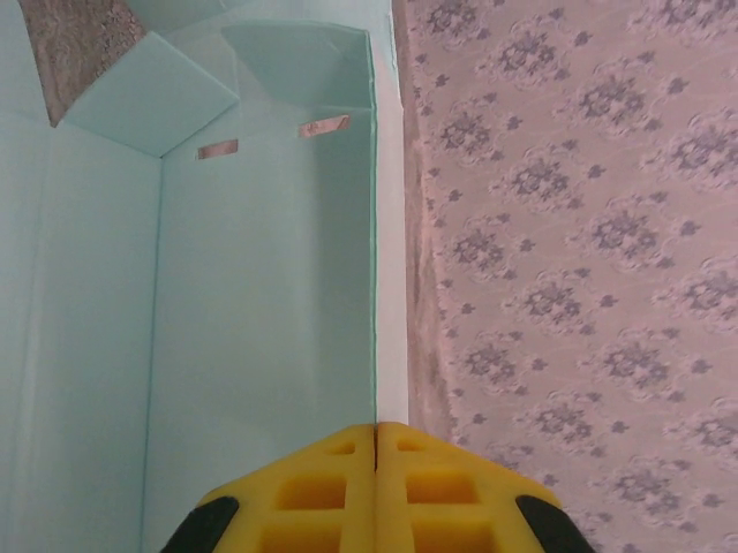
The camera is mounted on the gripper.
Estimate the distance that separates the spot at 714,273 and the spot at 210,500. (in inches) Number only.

16.7

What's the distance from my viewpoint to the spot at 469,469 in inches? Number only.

2.8

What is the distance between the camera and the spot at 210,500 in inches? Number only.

2.5

